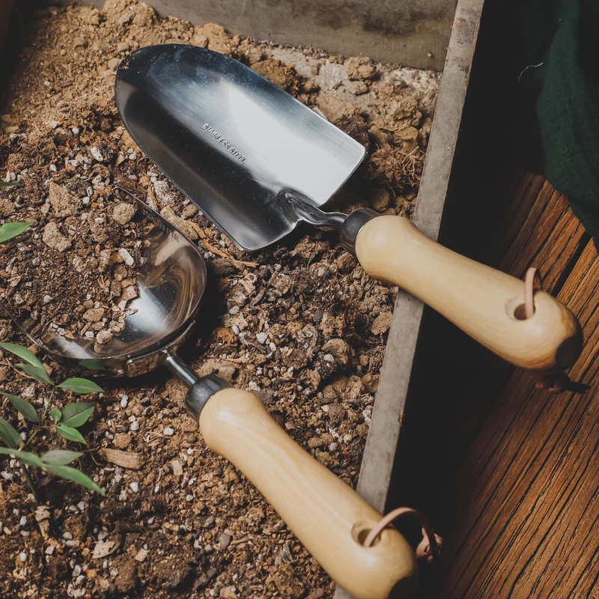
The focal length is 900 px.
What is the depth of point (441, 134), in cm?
47.4
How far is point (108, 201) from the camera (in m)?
0.54
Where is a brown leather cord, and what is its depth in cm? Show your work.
Pixel: (528, 311)
Edges: (528, 268), (554, 392)
Span in the image = √((554 - 528)² + (392 - 268)²) = 127 px
Real span ≈ 5.9 cm
Distance = focal length · real span / span in the image = 900 · 5.9 / 127 = 41.8 cm
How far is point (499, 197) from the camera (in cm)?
54.7
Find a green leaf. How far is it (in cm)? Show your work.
Pixel: (74, 477)
Edges: (46, 466), (103, 491)
Span in the image = √((103 - 46)² + (491 - 466)²) = 62 px
Real span ≈ 3.0 cm
Distance = focal length · real span / span in the image = 900 · 3.0 / 62 = 43.5 cm
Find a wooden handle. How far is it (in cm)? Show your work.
Pixel: (470, 295)
Edges: (360, 230), (578, 356)
Span in the image = √((578 - 360)² + (356 - 230)²) = 252 px
Real span ≈ 11.6 cm
Distance = focal length · real span / span in the image = 900 · 11.6 / 252 = 41.4 cm
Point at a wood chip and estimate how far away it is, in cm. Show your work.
Pixel: (122, 458)
Edges: (98, 451), (143, 463)
Span in the image = √((143 - 98)² + (463 - 451)²) = 47 px
Real span ≈ 2.5 cm
Distance = focal length · real span / span in the image = 900 · 2.5 / 47 = 47.9 cm
